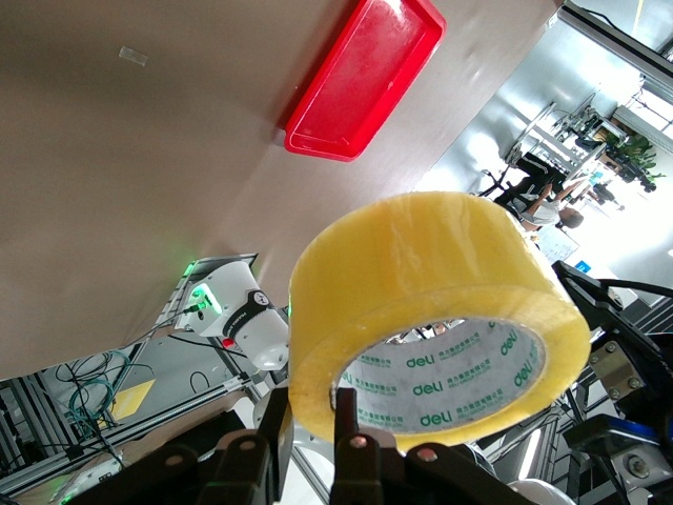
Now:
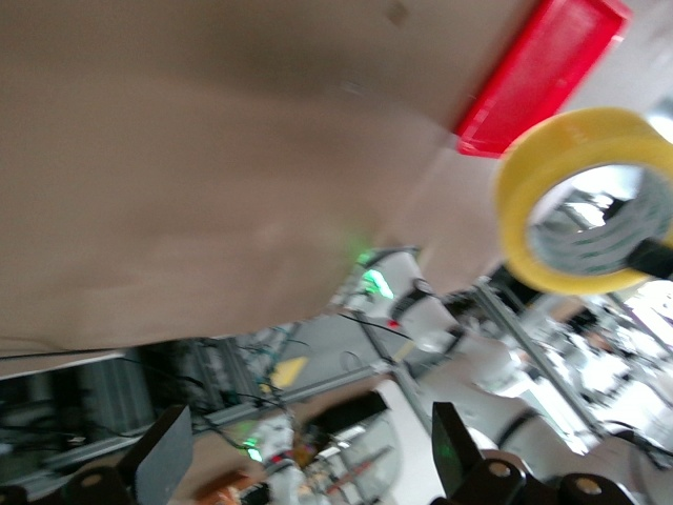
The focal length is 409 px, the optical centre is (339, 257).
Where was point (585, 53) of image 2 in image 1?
[409, 58]
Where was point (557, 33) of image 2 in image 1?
[381, 32]
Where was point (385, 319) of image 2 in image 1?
[219, 337]
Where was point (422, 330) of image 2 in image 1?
[260, 347]
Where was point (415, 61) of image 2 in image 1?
[222, 35]
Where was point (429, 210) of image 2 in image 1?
[264, 215]
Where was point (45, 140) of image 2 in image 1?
out of view
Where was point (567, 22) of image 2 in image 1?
[390, 22]
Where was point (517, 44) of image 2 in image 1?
[341, 36]
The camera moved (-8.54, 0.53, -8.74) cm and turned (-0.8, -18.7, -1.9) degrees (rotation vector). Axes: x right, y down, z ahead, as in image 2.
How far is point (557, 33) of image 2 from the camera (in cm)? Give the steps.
Match in image 1: (381, 32)
Lens distortion: small
Corrected for the turn = (381, 32) rotated by (0.8, 18.7, 1.9) degrees = (536, 6)
Parallax in y = 6 − 33 = -27 px
Pixels from centre = 6 − 257 = -251 px
Depth = (focal length × move down − pixels from centre × move ahead) / parallax = (409 × 0.53 − (-251) × (-8.74)) / (-27) = (216.77 − 2193.74) / (-27) = -1976.97 / (-27) = 73.2 cm
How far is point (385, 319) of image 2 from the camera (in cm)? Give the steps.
Match in image 1: (219, 337)
Lens distortion: small
Corrected for the turn = (219, 337) rotated by (0.8, 18.7, 1.9) degrees = (354, 326)
Parallax in x = 354 − 385 = -31 px
Pixels from centre = 354 − 339 = 15 px
Depth = (focal length × move right − pixels from centre × move ahead) / parallax = (409 × (-8.54) − 15 × (-8.74)) / (-31) = (-3492.86 − (-131.1)) / (-31) = -3361.76 / (-31) = 108.4 cm
